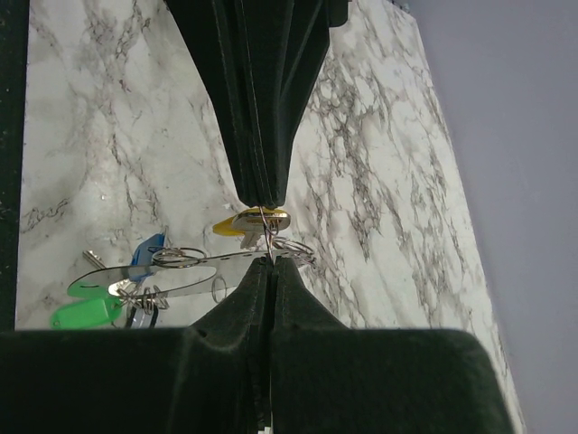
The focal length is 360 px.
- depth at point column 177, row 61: 15.1 inches.
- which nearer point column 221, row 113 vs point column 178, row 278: Point column 221, row 113.
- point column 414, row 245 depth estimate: 21.8 inches.
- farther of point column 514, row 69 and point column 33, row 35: Point column 514, row 69.
